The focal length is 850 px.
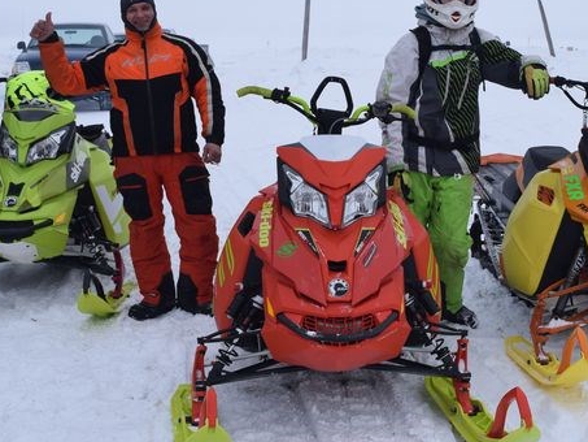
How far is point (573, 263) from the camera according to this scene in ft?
14.4

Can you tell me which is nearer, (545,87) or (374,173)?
(374,173)

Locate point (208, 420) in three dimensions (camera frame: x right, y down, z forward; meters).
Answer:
(-0.33, 0.78, 3.37)

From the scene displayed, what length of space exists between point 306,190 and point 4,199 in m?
2.56

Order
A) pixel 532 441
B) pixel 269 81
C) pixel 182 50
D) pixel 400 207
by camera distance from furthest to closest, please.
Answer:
pixel 269 81, pixel 182 50, pixel 400 207, pixel 532 441

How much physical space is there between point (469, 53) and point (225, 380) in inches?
91.0

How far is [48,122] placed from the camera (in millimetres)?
5709

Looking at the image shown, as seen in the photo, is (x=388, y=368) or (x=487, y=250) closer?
(x=388, y=368)

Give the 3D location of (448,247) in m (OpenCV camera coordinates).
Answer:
(0.86, 0.15, 4.65)

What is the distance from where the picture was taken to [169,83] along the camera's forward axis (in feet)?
16.6

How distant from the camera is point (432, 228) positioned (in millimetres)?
4719

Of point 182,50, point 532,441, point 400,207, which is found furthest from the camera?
point 182,50

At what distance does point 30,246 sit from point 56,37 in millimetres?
1306

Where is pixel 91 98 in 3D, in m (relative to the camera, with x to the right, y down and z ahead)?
(-3.86, -2.36, 16.56)

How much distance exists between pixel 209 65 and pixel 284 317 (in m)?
2.30

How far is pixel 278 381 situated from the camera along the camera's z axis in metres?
4.19

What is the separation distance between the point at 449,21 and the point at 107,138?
10.2 ft

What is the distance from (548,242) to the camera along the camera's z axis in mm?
4389

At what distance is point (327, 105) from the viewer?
15.6 meters

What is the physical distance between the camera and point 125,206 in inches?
207

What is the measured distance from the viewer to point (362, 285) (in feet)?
11.2

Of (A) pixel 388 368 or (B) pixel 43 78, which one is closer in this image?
(A) pixel 388 368

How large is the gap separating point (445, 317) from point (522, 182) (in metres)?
1.00
